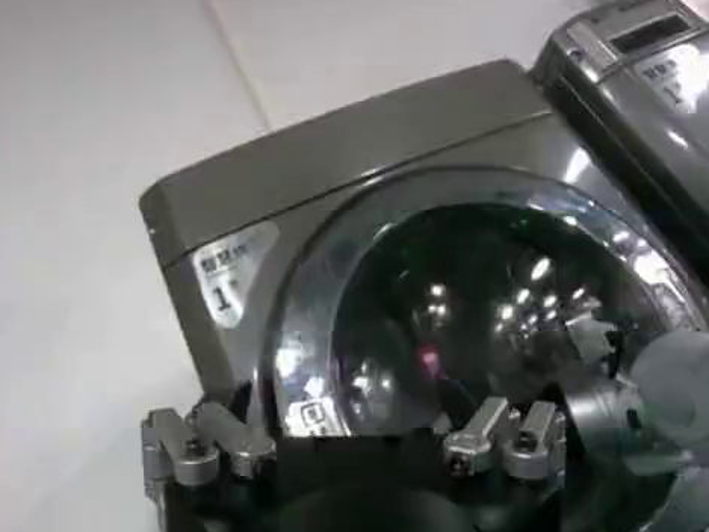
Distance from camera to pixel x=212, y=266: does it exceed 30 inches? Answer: nope
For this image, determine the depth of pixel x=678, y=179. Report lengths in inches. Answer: 31.1
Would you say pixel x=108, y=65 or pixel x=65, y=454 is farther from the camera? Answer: pixel x=108, y=65
